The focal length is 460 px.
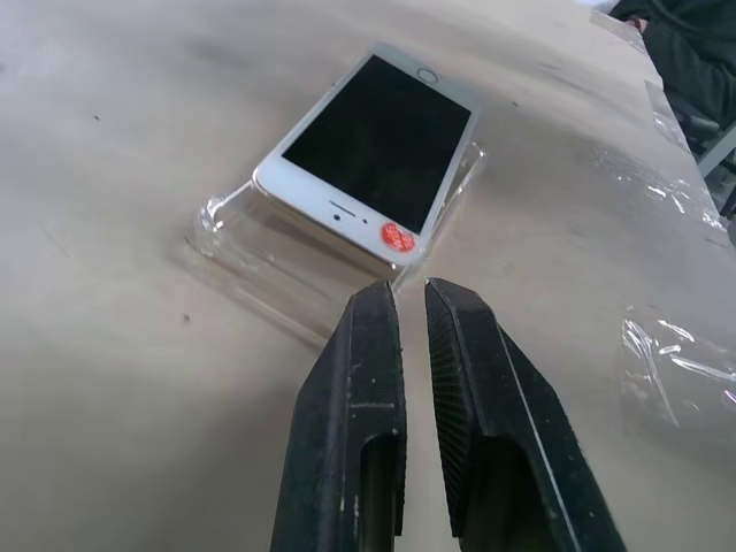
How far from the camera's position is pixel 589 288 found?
0.534 feet

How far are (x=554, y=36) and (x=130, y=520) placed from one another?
0.452 m

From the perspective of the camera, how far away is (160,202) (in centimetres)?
12.8

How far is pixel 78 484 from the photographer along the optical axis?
78 mm

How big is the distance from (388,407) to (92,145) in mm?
127

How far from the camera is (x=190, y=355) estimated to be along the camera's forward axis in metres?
0.101

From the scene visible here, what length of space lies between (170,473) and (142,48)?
0.554ft

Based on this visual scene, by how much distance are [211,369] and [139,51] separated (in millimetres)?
146

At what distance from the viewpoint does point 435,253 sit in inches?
5.96

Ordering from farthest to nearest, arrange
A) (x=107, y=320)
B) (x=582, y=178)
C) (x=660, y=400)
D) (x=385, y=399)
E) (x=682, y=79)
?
(x=682, y=79), (x=582, y=178), (x=660, y=400), (x=107, y=320), (x=385, y=399)

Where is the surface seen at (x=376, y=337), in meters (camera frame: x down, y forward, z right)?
(0.010, 0.074, 0.001)

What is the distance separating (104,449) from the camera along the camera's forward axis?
82mm

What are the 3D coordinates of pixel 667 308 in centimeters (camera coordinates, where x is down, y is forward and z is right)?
(1.2, 16.7, 11.2)

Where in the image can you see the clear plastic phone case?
(247,247)

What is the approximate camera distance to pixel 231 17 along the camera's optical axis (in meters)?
0.221

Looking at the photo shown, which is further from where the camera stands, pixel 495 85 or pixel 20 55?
pixel 495 85

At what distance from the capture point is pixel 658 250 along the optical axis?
0.643 ft

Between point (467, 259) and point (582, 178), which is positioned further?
point (582, 178)
